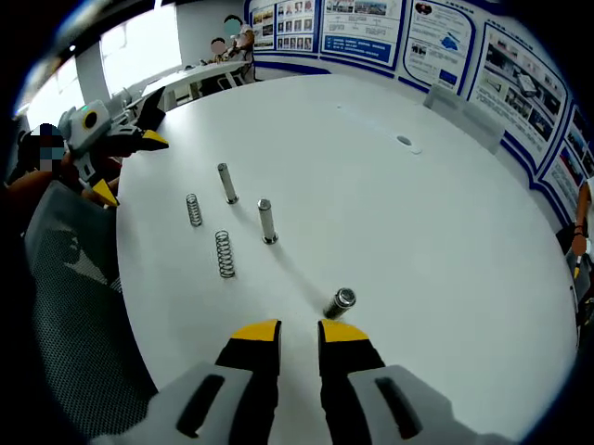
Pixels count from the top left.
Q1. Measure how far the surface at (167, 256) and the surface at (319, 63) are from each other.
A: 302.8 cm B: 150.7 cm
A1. A

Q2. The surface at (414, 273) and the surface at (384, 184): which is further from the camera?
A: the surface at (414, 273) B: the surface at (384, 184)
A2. B

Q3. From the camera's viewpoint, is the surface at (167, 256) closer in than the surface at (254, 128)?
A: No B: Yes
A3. B

